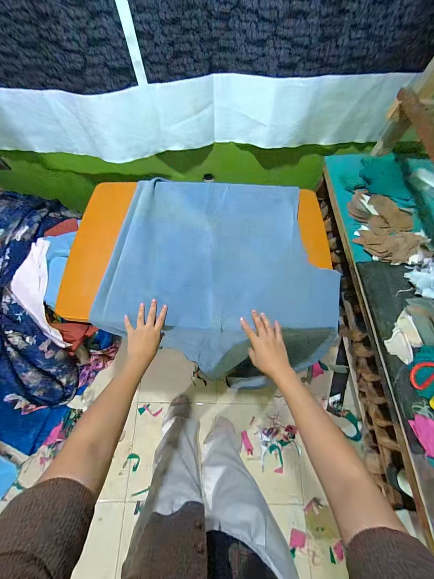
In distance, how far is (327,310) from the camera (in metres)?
0.586

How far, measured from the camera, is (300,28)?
0.610 meters

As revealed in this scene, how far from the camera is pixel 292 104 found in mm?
796

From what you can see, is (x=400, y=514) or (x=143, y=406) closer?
(x=400, y=514)

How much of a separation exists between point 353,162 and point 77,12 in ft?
3.164

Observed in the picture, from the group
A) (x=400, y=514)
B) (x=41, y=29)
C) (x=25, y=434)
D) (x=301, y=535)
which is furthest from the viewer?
(x=25, y=434)

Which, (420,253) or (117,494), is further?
(117,494)

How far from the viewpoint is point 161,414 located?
1.109m

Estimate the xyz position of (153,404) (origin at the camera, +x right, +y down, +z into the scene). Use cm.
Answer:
(-31.9, 58.2, 112.3)

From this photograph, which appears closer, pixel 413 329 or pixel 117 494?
pixel 413 329

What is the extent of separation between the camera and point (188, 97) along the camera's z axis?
29.91 inches

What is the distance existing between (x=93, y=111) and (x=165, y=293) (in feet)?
2.355

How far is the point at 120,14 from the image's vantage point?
0.562 meters

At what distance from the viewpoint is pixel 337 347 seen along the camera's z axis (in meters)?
1.188

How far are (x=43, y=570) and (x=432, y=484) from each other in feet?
2.536

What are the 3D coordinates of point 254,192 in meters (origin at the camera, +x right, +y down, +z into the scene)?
(0.119, -0.310, 0.709)

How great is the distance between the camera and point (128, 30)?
1.932ft

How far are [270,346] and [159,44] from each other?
0.874 meters

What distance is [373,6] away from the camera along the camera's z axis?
1.892 ft

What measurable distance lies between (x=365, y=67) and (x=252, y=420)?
4.700 feet

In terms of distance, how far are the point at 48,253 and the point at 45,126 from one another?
0.512 metres

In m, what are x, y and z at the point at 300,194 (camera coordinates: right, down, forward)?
(0.269, -0.303, 0.710)

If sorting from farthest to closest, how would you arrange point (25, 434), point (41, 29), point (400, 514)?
point (25, 434), point (400, 514), point (41, 29)
